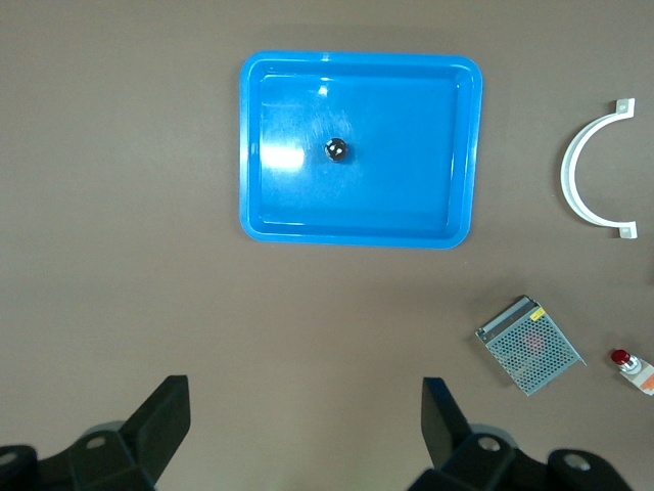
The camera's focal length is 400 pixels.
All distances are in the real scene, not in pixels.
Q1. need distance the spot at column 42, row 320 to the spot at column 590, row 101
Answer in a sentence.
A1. The straight-line distance between the spot at column 42, row 320 and the spot at column 590, row 101 is 0.908 m.

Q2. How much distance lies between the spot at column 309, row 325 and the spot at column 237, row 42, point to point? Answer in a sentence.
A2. Between the spot at column 309, row 325 and the spot at column 237, row 42, the distance is 0.434 m.

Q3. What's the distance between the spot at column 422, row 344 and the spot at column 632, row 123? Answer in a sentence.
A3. From the spot at column 422, row 344 to the spot at column 632, row 123 it is 0.445 m.

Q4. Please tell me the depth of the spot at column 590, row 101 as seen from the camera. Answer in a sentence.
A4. Measured from the camera, the spot at column 590, row 101 is 0.564 m away.

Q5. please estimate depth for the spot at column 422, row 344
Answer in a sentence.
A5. The spot at column 422, row 344 is at a depth of 0.630 m.

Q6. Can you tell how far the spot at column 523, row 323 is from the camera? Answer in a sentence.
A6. In camera coordinates, the spot at column 523, row 323 has a depth of 0.579 m.

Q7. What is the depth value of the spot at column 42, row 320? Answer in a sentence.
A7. The distance from the camera to the spot at column 42, row 320 is 0.640 m.

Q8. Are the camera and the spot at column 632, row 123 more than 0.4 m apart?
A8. Yes

